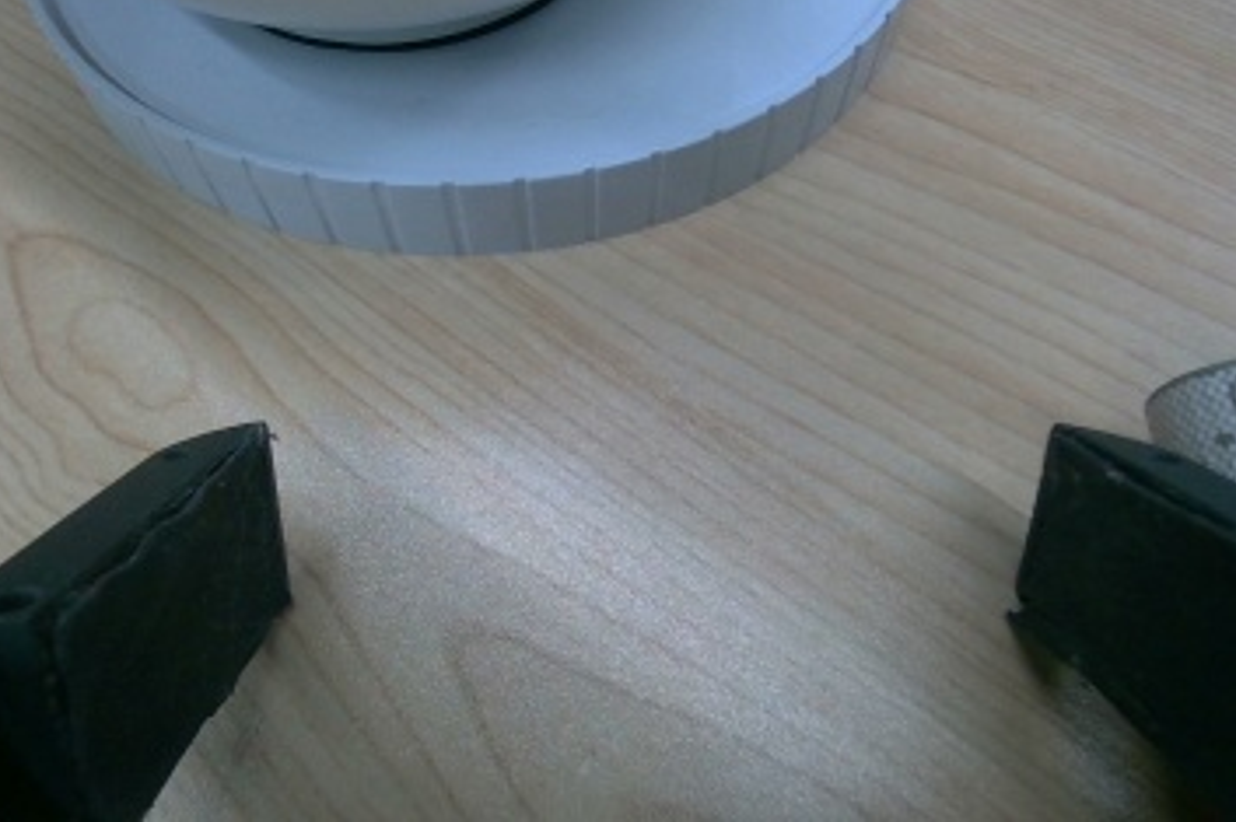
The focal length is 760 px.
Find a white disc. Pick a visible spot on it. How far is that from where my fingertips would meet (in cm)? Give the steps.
Where the fingertips would meet: pixel (643, 446), depth: about 11.2 cm
White disc: pixel (509, 103), depth: about 11.8 cm
Ahead = object depth - fingertip depth = 11.8 - 11.2 = 0.6 cm
Right of the fingertips: about -2.0 cm
Down from the fingertips: about -5.3 cm
Total distance = sqrt(ahead^2 + right^2 + down^2) = sqrt(0.6^2 + (-2.0)^2 + (-5.3)^2) = 5.7 cm
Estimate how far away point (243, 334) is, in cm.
11.3
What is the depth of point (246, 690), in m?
0.09
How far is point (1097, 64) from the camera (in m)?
0.14
